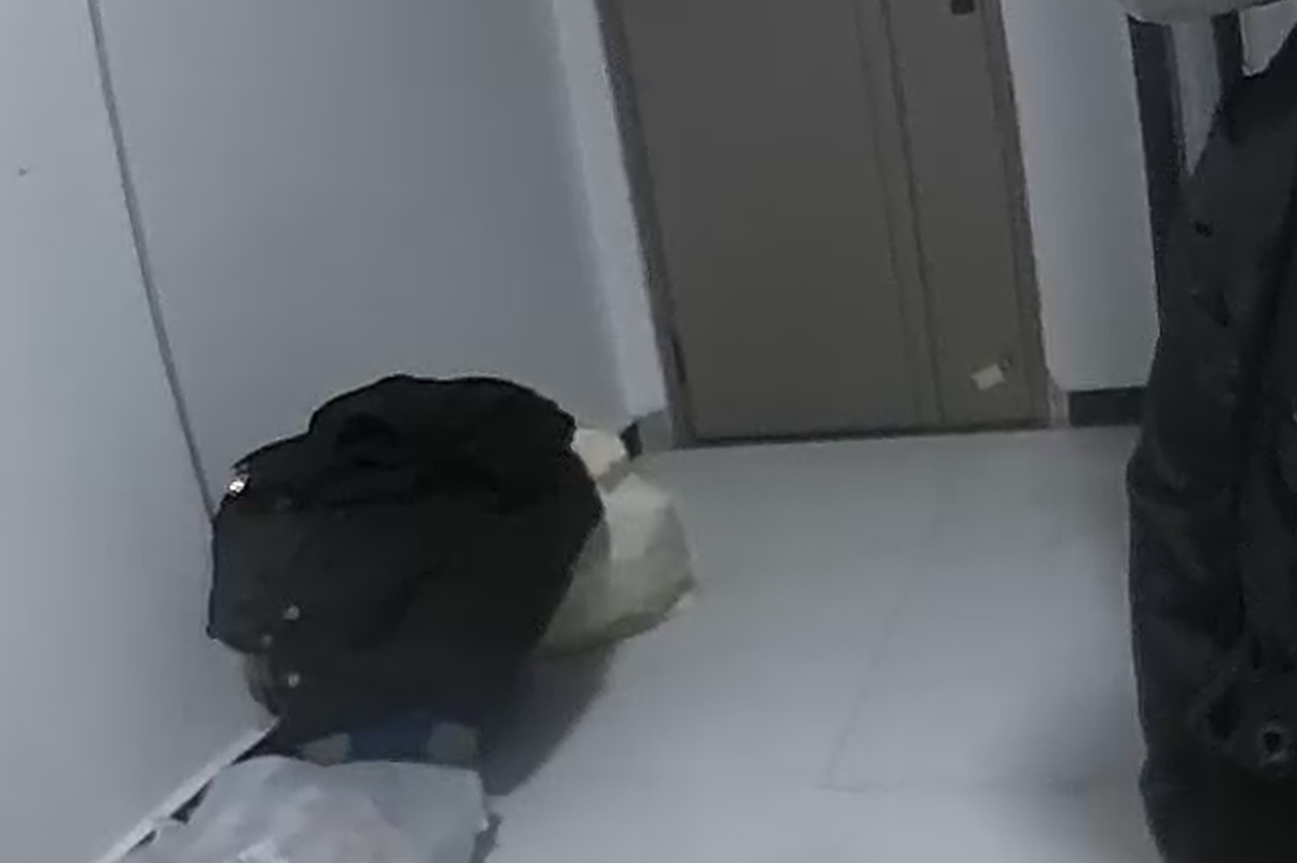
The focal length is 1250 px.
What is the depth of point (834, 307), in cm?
252.0
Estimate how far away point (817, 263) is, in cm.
249.1
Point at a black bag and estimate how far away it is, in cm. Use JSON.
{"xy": [396, 549], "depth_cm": 126.0}
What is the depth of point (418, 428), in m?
1.329
